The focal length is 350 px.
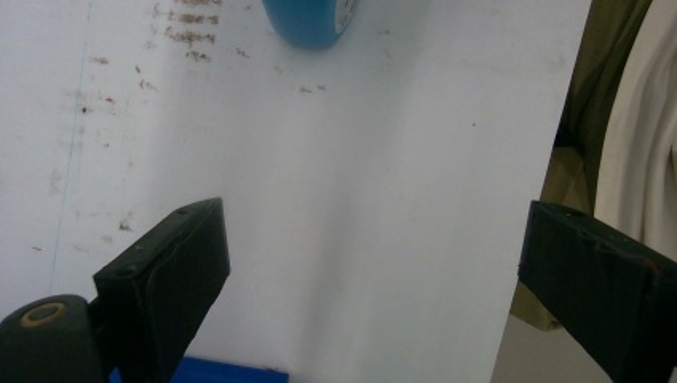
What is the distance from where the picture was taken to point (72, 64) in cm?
21.0

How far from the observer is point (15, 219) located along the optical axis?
218 mm

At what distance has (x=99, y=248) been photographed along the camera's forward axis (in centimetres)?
22.1

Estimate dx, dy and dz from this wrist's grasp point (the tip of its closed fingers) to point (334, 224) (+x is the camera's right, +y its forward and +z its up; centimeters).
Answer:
(-1.2, 10.9, -1.3)

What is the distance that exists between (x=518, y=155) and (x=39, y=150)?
30.2cm

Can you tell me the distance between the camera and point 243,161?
217mm

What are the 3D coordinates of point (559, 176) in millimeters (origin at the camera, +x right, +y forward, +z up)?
(213, 333, 15)

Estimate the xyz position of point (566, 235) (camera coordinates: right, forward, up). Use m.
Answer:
(0.052, 0.079, -0.010)

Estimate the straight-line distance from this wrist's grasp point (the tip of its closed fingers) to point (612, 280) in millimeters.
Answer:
65

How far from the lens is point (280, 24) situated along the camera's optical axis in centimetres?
17.4

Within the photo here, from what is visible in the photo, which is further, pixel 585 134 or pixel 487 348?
pixel 585 134

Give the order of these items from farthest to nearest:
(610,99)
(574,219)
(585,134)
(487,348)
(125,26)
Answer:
(585,134) → (610,99) → (487,348) → (125,26) → (574,219)

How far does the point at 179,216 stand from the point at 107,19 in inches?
7.79

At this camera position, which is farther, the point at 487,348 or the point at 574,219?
the point at 487,348

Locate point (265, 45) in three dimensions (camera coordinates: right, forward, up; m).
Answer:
(-0.045, 0.211, 0.090)

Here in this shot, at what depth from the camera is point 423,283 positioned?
22.7 centimetres

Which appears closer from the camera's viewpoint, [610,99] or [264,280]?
[264,280]

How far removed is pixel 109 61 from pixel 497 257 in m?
0.274

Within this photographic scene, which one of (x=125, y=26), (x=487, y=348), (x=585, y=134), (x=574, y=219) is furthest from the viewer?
(x=585, y=134)

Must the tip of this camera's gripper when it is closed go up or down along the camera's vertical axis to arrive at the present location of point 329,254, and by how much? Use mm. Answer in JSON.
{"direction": "down", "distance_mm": 33}

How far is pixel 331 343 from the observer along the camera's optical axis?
23.0 cm

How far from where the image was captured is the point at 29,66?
0.209 metres

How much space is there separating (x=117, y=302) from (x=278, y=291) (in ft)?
0.579

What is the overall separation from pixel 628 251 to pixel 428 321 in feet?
0.593

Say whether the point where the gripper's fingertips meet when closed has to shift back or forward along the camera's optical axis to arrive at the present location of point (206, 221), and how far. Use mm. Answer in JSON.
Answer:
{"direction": "back", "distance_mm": 33}

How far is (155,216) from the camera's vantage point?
21.9 cm

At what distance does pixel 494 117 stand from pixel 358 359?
182 mm
